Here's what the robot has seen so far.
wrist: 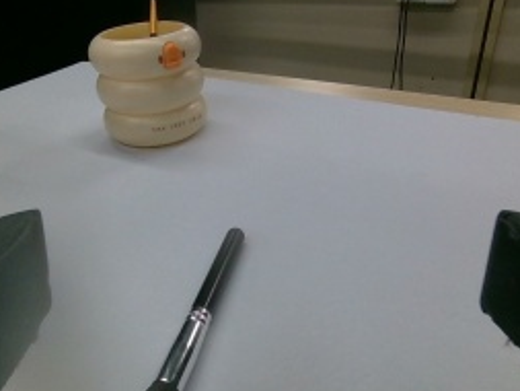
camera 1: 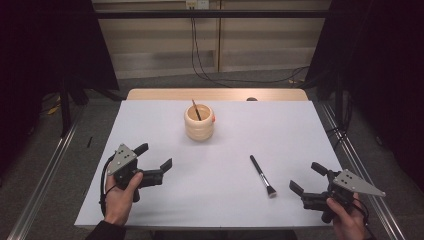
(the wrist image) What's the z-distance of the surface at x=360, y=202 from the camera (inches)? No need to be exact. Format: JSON {"value_in": 13}
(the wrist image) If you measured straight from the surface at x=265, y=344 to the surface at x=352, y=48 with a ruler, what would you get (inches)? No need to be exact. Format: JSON {"value_in": 59}
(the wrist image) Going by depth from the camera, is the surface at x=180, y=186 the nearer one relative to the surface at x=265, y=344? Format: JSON {"value": false}
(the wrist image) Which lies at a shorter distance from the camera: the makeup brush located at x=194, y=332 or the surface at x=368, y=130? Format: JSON {"value": "makeup brush located at x=194, y=332"}
